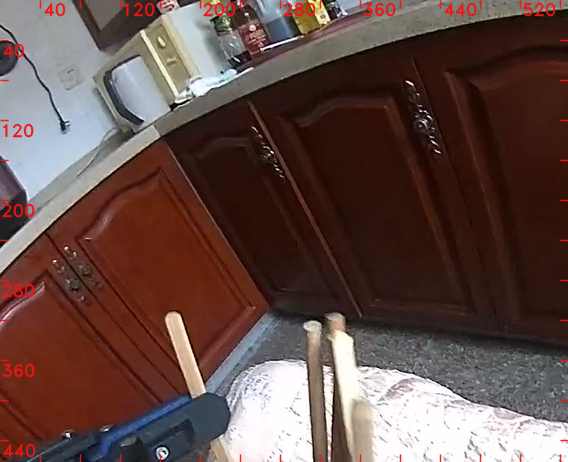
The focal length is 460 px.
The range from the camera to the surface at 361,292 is 117.5 centimetres.
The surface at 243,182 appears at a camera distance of 118.4 centimetres.
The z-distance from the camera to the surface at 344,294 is 122.6 centimetres.
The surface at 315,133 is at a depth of 94.2 centimetres.
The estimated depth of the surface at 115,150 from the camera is 117.5 centimetres.
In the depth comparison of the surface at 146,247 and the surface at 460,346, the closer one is the surface at 460,346.
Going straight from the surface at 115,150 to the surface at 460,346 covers 104.3 centimetres.
